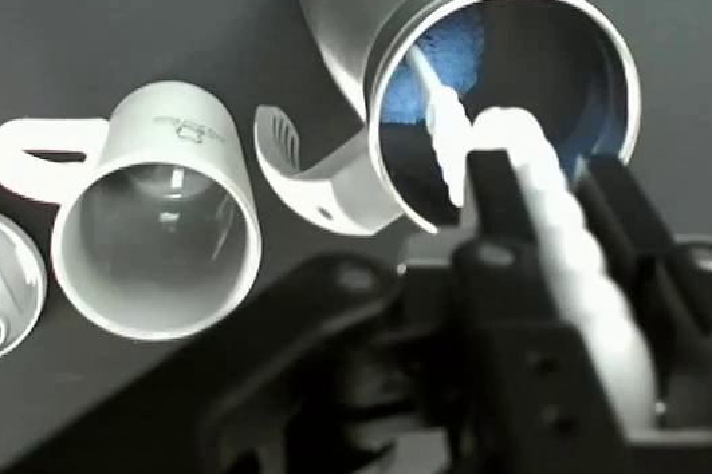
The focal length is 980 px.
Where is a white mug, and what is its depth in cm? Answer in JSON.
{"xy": [154, 236], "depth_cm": 49.2}
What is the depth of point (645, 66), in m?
0.56
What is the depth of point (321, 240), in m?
0.56
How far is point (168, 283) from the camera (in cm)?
46.8
